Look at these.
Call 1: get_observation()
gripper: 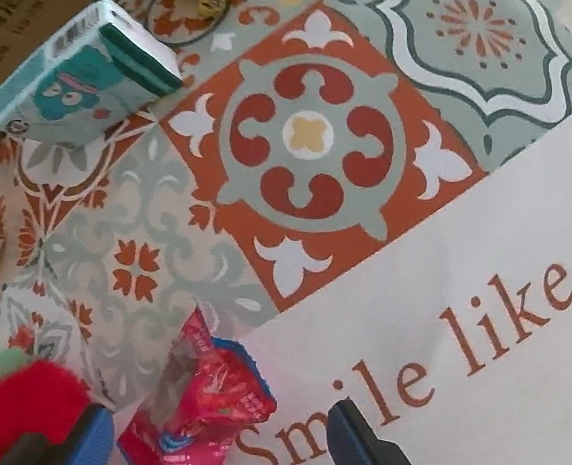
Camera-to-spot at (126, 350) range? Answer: 153 mm
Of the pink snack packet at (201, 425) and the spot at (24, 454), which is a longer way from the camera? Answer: the pink snack packet at (201, 425)
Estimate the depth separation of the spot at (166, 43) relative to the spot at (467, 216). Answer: 43 mm
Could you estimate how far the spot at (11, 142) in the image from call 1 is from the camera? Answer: 194 mm
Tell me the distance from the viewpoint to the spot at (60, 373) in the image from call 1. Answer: 143 mm
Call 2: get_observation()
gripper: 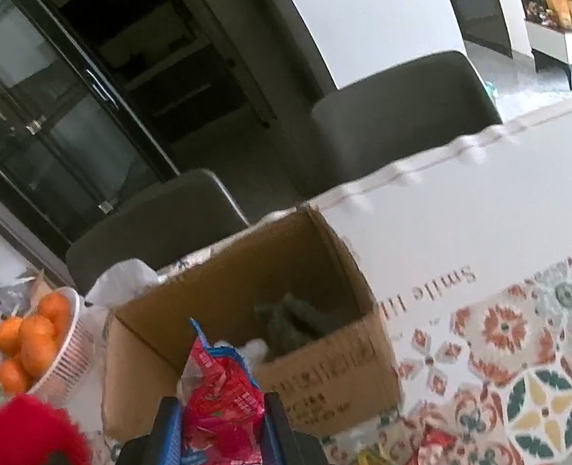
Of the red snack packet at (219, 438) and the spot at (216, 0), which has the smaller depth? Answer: the red snack packet at (219, 438)
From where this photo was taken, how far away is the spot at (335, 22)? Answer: 1192 mm
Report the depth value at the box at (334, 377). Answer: 256 mm
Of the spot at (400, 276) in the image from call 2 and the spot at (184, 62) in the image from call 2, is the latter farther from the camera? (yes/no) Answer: yes
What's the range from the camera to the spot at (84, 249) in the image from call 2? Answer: 656 mm
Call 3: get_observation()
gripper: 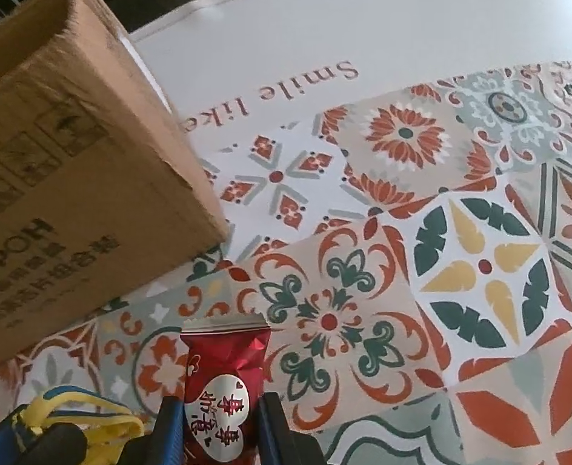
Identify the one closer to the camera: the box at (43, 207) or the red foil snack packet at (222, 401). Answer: the red foil snack packet
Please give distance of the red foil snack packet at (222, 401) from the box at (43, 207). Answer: 111 mm
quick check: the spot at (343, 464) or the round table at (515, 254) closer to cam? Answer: the spot at (343, 464)
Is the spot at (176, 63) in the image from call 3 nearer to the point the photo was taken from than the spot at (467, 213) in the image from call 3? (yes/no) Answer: no
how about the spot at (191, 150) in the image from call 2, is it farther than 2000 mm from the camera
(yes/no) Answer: yes
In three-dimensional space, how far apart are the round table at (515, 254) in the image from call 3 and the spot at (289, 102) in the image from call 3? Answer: 186 mm
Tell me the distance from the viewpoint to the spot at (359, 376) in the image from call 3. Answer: 170 mm
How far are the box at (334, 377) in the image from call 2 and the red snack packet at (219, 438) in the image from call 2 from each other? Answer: 170 mm
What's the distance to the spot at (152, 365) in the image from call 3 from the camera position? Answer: 192 mm
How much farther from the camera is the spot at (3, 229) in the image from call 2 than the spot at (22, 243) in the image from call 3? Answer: 1250 mm
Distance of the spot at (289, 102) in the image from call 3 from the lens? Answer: 272 mm
